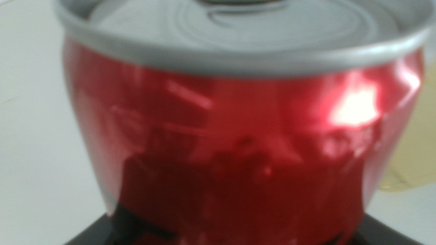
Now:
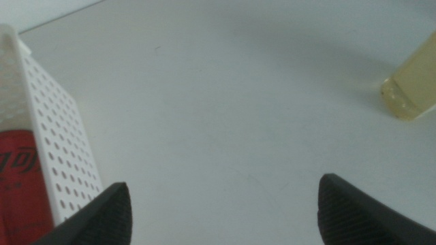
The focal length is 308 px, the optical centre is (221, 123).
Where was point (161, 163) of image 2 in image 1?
out of view
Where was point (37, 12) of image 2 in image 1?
out of view
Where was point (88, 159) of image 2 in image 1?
out of view
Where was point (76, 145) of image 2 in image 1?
out of view
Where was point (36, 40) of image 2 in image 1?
out of view
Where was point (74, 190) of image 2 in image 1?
out of view
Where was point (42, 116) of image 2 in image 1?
out of view
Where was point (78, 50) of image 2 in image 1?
out of view
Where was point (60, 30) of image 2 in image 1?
out of view
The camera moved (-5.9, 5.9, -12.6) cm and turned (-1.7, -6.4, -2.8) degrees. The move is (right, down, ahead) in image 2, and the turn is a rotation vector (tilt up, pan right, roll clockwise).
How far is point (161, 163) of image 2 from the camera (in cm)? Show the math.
Match in image 1: out of view, so can't triangulate
Depth ~ 39.4 cm
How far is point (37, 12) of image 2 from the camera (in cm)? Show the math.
Match in image 1: out of view, so can't triangulate
Depth ~ 47.0 cm
